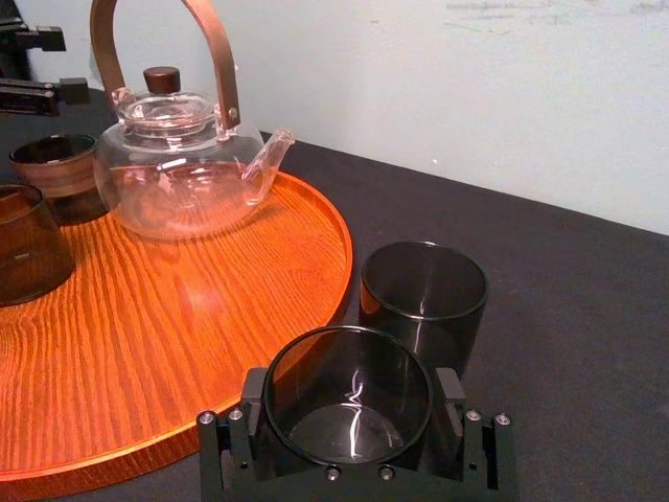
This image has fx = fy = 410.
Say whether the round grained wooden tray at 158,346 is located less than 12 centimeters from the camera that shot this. No.
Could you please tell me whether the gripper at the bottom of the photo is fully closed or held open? It is held open, with its jaws on either side of a dark glass.
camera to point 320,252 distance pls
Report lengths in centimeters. 33.3 centimeters, roughly.
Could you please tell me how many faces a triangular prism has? Five faces
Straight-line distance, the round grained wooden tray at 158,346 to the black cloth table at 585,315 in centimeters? Close to 28.1 centimeters.
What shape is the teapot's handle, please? It is a tall arch that curves over the top of the teapot.
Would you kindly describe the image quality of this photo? The photo is fairly clear but slightly grainy, with bright reflections on the glass.
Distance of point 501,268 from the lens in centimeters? 32.1 centimeters, roughly.
